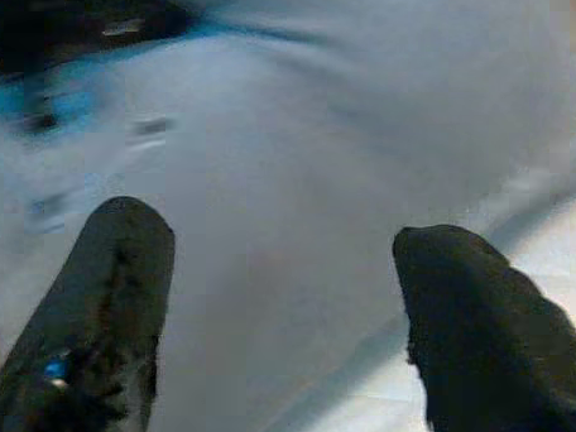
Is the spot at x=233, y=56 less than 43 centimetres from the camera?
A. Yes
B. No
A

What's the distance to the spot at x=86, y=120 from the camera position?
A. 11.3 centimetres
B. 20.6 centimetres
B

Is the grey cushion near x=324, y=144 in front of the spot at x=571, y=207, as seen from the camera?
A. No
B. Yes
B

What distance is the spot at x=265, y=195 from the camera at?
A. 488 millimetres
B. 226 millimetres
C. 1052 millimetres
B

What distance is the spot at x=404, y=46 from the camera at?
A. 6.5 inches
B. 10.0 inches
B

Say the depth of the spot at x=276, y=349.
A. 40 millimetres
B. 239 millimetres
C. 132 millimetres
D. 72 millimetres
B

